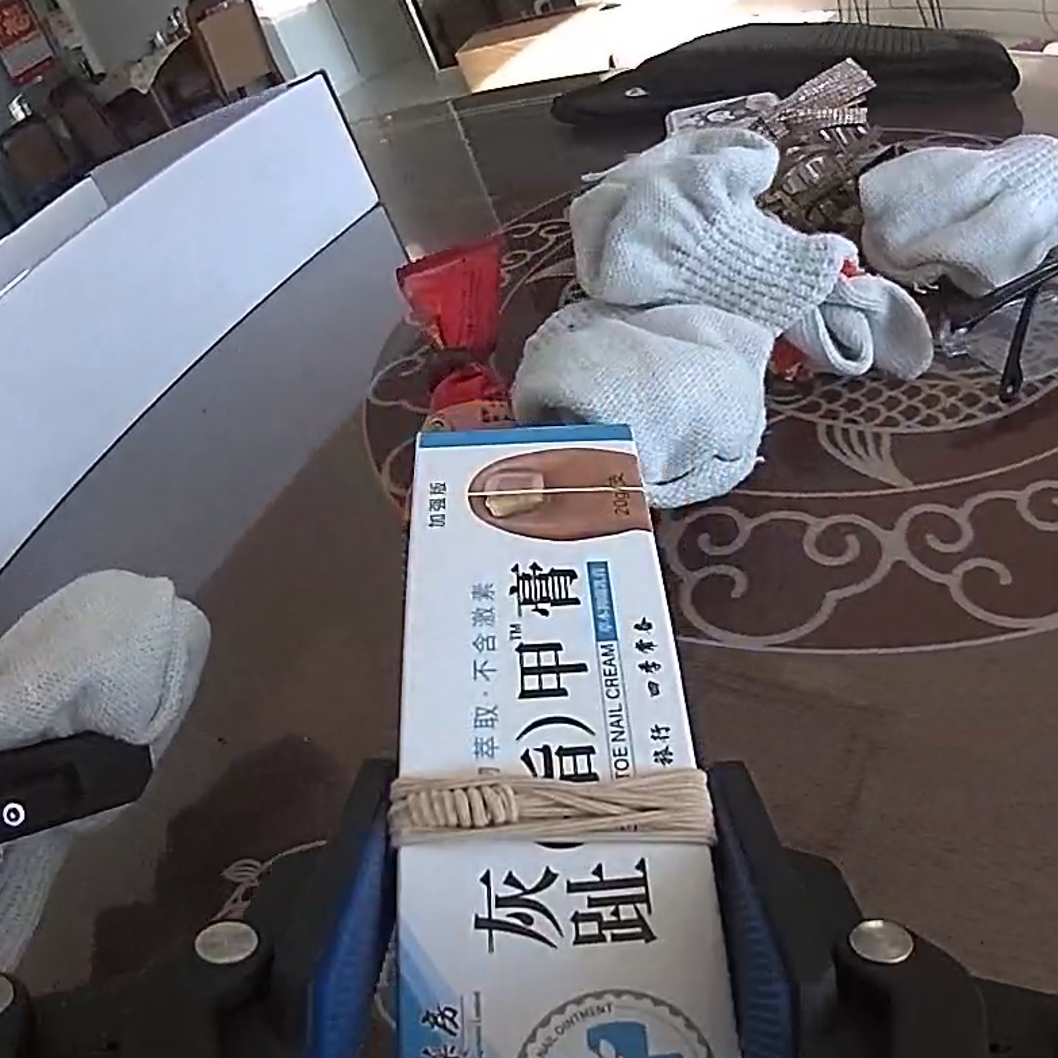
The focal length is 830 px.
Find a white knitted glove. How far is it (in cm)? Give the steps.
Position in the image: (678, 376)
Opposite edges: (513, 390), (765, 414)
Apparent span = √((765 − 513)² + (414 − 390)²) = 253 px
True span ≈ 6.0 cm
Depth = focal length × true span / apparent span = 830 × 6.0 / 253 = 19.7 cm
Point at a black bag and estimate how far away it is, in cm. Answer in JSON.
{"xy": [746, 60], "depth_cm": 41.4}
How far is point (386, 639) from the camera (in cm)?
21.7
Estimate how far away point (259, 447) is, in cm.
31.6
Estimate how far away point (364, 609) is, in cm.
22.8
